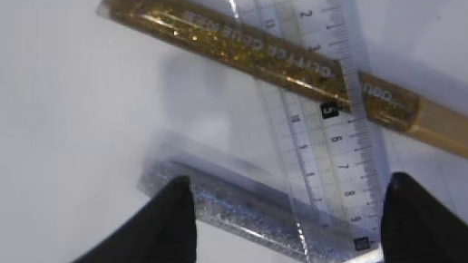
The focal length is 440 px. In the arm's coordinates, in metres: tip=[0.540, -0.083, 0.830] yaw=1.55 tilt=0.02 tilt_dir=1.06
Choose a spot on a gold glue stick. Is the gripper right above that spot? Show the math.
Gold glue stick: at (273, 66)
Where the gripper would land: (284, 124)
Error right in the image ≈ -0.004 m
Error up in the image ≈ 0.025 m
Image right, in the arm's axes = (cos(yaw), sin(yaw)) = (cos(1.55), sin(1.55)) = (0.021, 1.000)
Image up, in the arm's axes = (-sin(yaw), cos(yaw)) = (-1.000, 0.021)
Move = error right × image right + error up × image up = -0.004 × (0.021, 1.000) + 0.025 × (-1.000, 0.021) = (-0.025, -0.003) m
Target = tip + move = (0.540, -0.083) + (-0.025, -0.003) = (0.515, -0.086) m
Distance to move = √((-0.025)² + (-0.003)²) = 0.025 m
Lined up (within 0.02 m)? 0.025 ≥ 0.02, so no
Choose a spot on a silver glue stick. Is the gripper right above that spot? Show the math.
Silver glue stick: at (246, 210)
Where the gripper would land: (284, 124)
Error right in the image ≈ -0.013 m
Error up in the image ≈ -0.027 m
Image right, in the arm's axes = (cos(yaw), sin(yaw)) = (cos(1.55), sin(1.55)) = (0.021, 1.000)
Image up, in the arm's axes = (-sin(yaw), cos(yaw)) = (-1.000, 0.021)
Move = error right × image right + error up × image up = -0.013 × (0.021, 1.000) + (-0.027) × (-1.000, 0.021) = (0.027, -0.014) m
Target = tip + move = (0.540, -0.083) + (0.027, -0.014) = (0.567, -0.097) m
Distance to move = √(0.027² + (-0.014)²) = 0.030 m
Lined up (within 0.02 m)? 0.030 ≥ 0.02, so no
